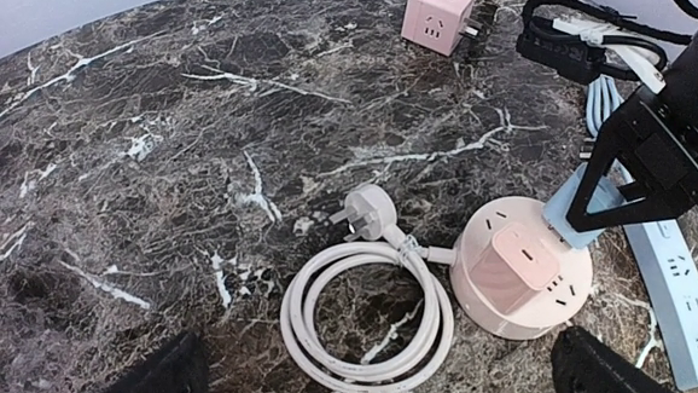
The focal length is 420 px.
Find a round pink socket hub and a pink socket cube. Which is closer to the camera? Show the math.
Round pink socket hub: pixel (519, 279), depth ≈ 20.5 cm
Pink socket cube: pixel (438, 10), depth ≈ 40.8 cm
Comparison: 20.5 < 40.8
Answer: round pink socket hub
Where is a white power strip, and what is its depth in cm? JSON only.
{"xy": [691, 334], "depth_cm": 22.4}
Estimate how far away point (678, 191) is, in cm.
16.8
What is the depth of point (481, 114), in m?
0.39
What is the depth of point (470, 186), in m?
0.33
